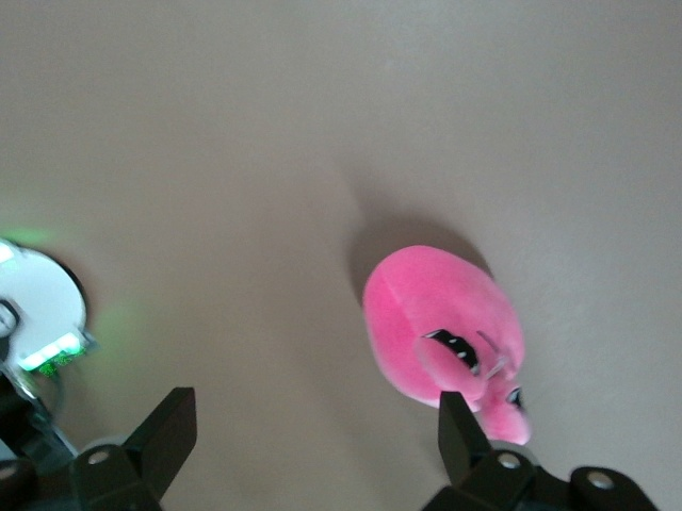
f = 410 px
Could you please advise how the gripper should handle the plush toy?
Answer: Close the jaws gently around its soft body, as it will squash under pressure.
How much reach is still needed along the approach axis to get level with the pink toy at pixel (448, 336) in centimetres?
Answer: Approximately 15.2 cm.
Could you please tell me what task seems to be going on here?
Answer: The gripper appears to be reaching towards a soft toy, perhaps to pick it up.
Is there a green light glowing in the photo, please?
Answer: Yes, there is.
